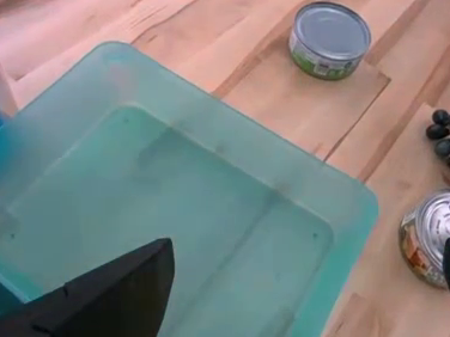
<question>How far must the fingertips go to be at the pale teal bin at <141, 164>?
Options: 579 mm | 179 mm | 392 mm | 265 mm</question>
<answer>265 mm</answer>
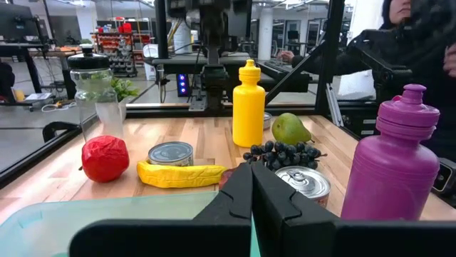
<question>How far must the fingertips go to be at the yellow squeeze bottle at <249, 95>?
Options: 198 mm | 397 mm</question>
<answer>397 mm</answer>
